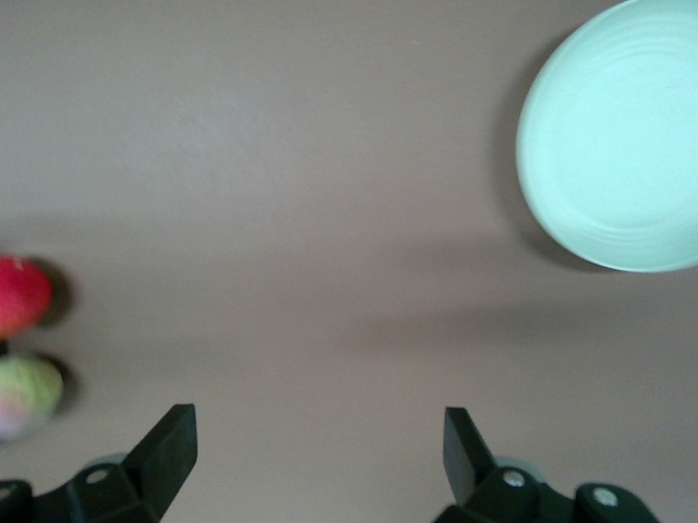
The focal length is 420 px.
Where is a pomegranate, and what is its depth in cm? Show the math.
Location: (20, 294)
Edge pixels: (26, 258), (26, 329)
Apparent span = 329 - 258 = 71 px
Physical span: about 7.4 cm
Depth = focal length * physical span / apparent span = 420 * 7.4 / 71 = 43.8 cm
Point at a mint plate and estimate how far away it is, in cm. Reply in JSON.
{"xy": [612, 153], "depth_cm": 37.1}
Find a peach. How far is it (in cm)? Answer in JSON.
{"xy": [24, 394], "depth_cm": 41.8}
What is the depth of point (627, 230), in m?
0.38
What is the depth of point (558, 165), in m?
0.38
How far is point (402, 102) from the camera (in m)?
0.38
